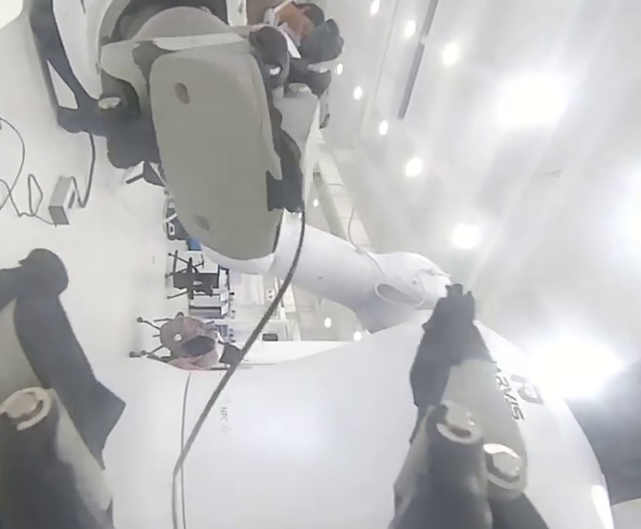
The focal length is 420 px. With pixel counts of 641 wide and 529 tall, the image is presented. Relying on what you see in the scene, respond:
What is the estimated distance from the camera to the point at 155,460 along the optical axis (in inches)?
14.93

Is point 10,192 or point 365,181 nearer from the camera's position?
point 10,192

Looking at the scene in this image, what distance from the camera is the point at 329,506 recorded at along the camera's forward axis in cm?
37.3

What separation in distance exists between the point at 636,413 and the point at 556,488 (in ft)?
0.618

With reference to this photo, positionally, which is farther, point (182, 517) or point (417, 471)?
point (182, 517)

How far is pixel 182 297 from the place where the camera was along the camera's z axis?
17.113ft

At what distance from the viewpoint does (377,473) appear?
15.35 inches

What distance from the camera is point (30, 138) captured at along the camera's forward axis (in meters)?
1.763

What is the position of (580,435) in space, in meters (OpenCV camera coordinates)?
(0.257, 0.178, 0.469)

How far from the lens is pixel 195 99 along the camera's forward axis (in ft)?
0.363

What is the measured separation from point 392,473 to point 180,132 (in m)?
0.370

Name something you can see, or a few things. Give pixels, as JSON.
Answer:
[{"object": "thin dark strand", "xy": [266, 318]}]

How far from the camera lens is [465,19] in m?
5.279

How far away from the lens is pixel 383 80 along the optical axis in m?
6.374

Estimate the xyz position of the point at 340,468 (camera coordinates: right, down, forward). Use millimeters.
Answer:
(14, 193, 393)

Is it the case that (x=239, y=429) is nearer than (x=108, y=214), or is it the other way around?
(x=239, y=429)

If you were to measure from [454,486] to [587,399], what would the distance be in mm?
563

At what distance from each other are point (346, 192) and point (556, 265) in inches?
115.27
